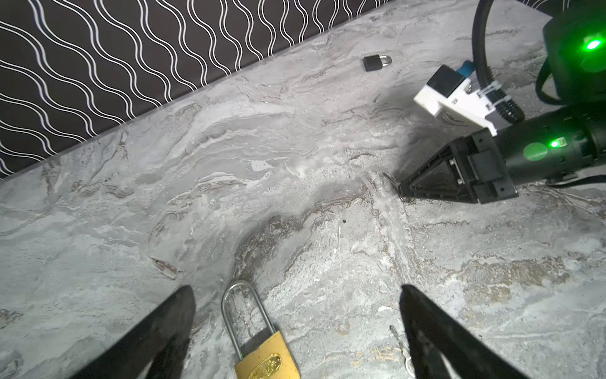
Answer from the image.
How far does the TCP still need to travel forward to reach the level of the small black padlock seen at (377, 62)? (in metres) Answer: 0.395 metres
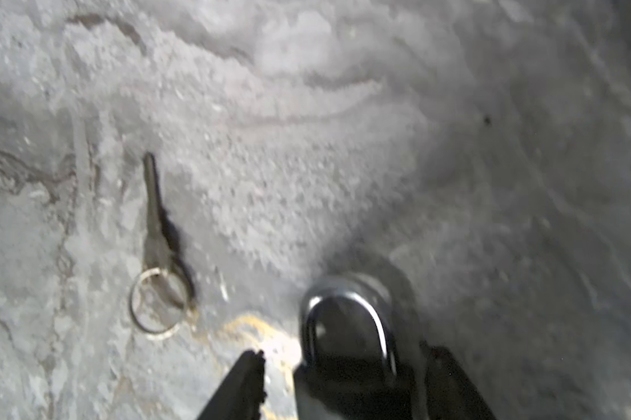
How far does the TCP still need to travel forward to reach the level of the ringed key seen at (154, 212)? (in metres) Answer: 0.046 metres
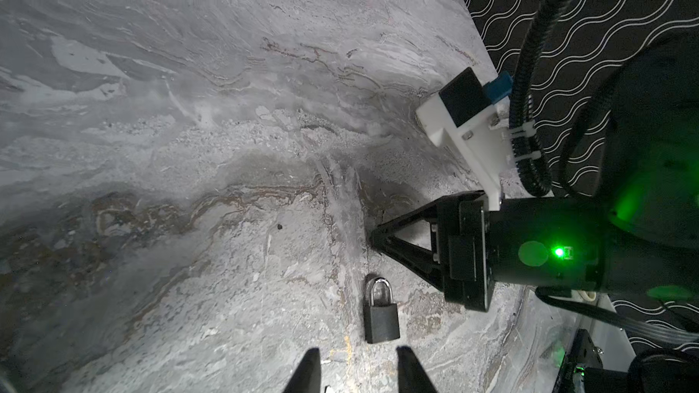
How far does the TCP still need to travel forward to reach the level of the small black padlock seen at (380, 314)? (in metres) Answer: 0.101 metres
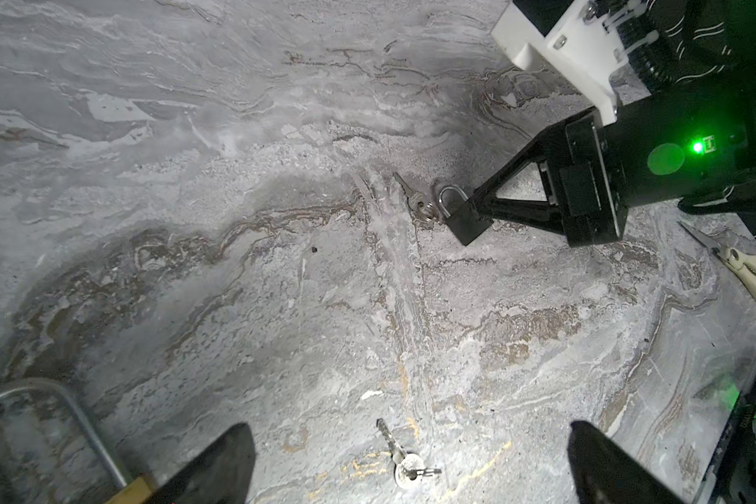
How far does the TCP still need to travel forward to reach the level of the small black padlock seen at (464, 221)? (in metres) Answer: 0.213 metres
